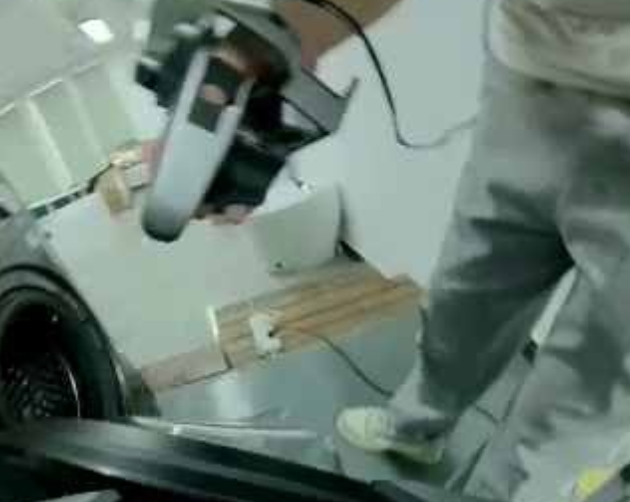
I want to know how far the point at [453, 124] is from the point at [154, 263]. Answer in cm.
approx. 239.7cm

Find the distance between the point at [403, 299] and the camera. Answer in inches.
approx. 56.0in

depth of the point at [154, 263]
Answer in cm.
approx. 245.9cm

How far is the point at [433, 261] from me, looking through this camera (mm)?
approx. 1363mm

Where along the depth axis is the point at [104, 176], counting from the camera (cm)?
approx. 415.1cm

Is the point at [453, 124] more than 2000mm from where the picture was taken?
nope

